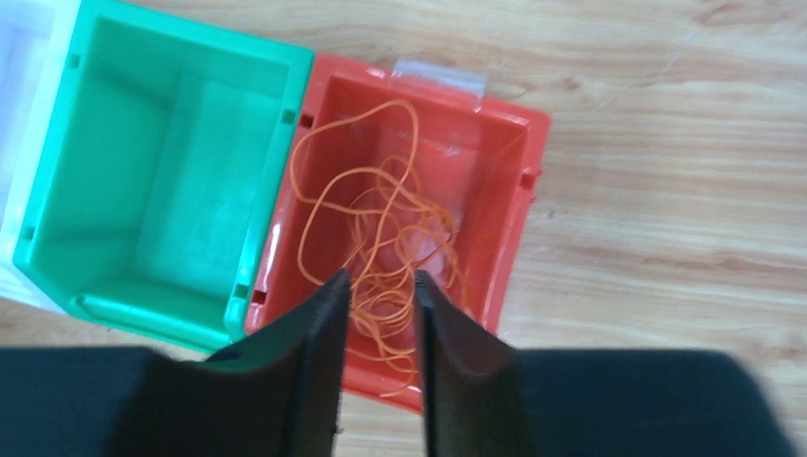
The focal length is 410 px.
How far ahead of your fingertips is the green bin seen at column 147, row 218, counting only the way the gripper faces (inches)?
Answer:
Roughly 4.0 inches ahead of the tips.
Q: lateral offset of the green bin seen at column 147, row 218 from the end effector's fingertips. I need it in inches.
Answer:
6.6 inches to the left to line up with the green bin seen at column 147, row 218.
